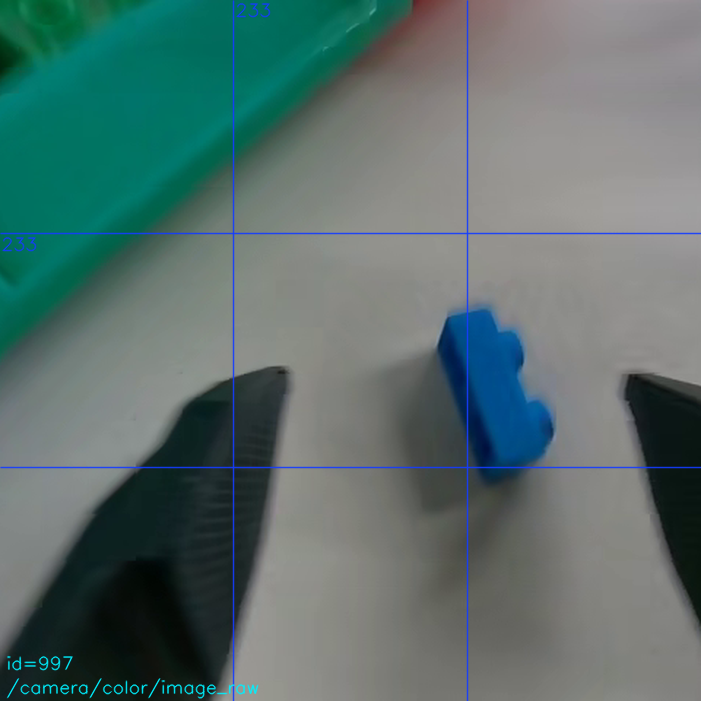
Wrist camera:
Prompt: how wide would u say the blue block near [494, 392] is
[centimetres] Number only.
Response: 1.4

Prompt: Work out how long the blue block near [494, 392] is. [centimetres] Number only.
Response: 3.4

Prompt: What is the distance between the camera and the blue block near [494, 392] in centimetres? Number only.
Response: 11.3

